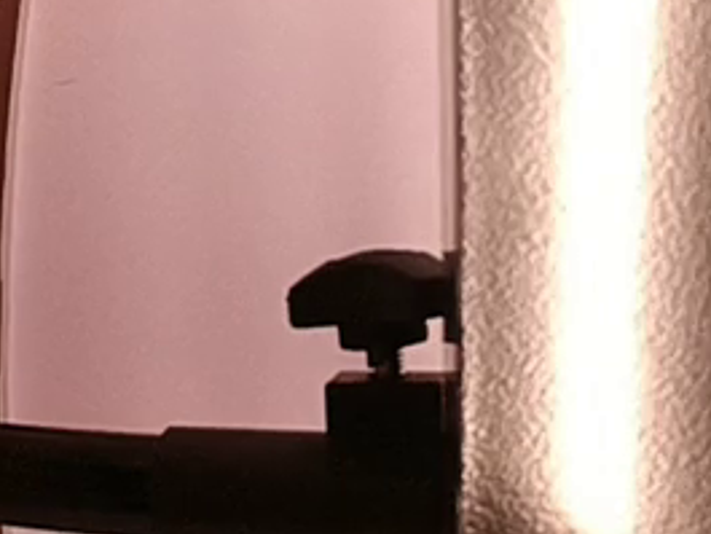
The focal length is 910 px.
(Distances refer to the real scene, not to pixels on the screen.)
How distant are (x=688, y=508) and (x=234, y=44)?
0.672 metres

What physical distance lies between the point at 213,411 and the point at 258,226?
0.146 m

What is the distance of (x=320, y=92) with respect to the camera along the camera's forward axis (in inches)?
27.65

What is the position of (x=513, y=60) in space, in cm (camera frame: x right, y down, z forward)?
(1.7, -2.2, 9.3)

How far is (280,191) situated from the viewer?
698 millimetres

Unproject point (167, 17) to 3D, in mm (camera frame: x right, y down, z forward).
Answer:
(-159, -207, 735)

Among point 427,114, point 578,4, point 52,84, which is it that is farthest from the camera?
point 52,84

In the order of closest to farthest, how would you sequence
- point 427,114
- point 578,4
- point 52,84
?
1. point 578,4
2. point 427,114
3. point 52,84

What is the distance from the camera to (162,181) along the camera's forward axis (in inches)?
28.22

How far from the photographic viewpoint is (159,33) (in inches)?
28.91

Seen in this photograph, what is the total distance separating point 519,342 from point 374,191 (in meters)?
0.594

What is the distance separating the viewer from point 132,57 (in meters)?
0.736

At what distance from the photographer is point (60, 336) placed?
71.6cm

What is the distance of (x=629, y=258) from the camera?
3.73 inches

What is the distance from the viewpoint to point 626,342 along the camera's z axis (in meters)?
0.095

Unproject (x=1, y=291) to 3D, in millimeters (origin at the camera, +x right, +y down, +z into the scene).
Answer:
(-291, 21, 713)

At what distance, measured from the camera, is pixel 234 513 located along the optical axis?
0.155 m

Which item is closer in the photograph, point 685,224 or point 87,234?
point 685,224

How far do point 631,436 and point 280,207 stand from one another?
611 millimetres

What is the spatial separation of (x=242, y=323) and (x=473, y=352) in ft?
1.988

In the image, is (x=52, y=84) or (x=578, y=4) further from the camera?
(x=52, y=84)

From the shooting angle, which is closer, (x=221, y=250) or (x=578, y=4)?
(x=578, y=4)

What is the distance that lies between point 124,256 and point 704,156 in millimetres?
659
